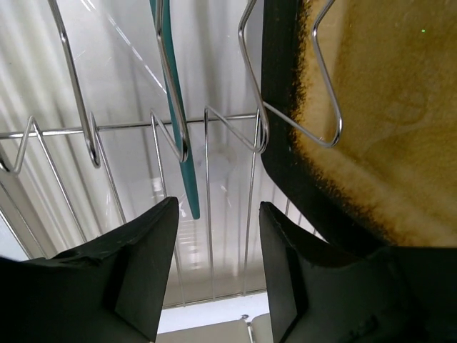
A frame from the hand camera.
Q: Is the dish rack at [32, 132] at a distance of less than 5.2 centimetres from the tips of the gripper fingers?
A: No
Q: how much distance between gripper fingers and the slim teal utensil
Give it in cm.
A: About 3.1 centimetres
